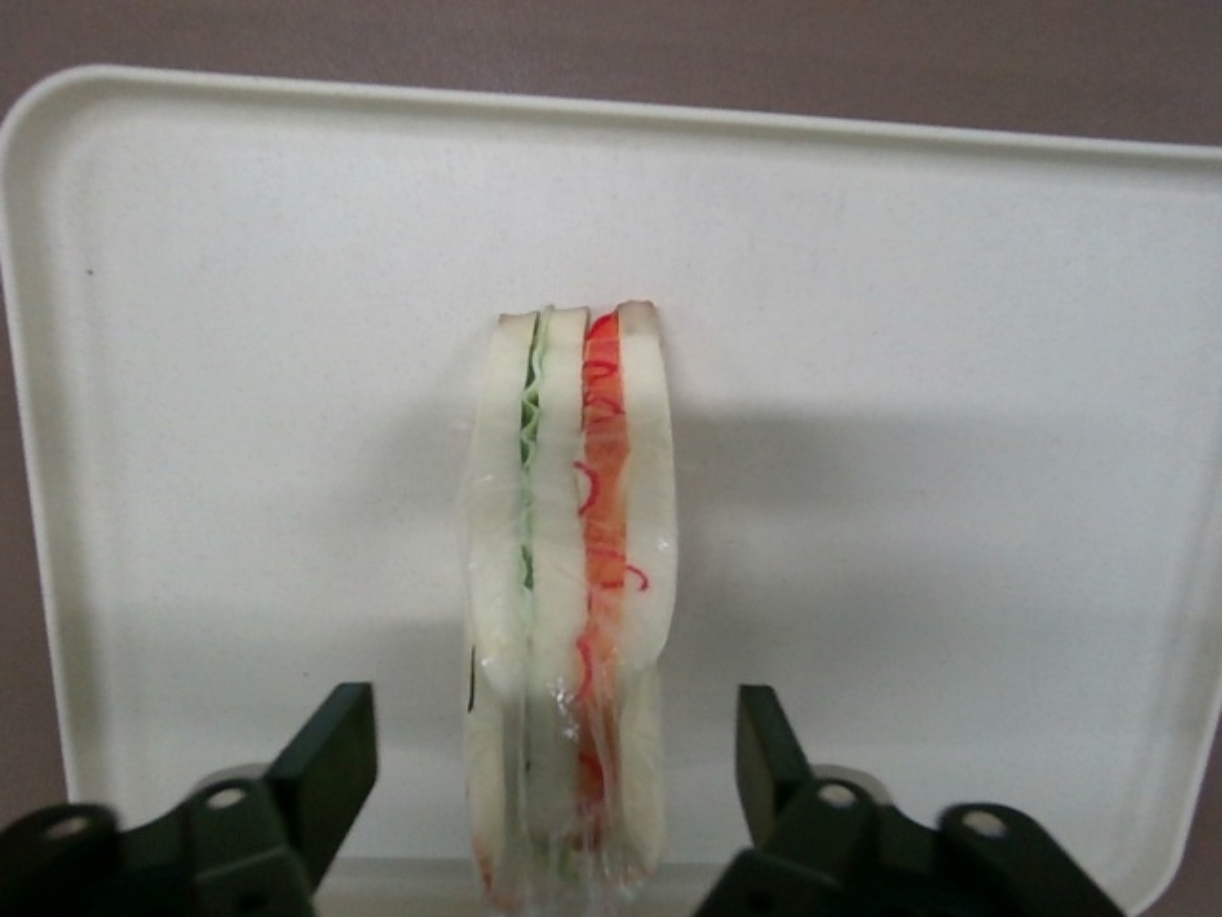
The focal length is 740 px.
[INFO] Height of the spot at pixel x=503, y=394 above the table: 0.04 m
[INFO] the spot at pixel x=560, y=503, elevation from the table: 0.07 m
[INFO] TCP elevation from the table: 0.08 m
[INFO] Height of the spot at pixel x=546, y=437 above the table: 0.05 m
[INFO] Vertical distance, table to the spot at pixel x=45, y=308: 0.00 m
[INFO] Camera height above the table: 0.23 m
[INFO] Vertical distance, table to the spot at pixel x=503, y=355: 0.02 m
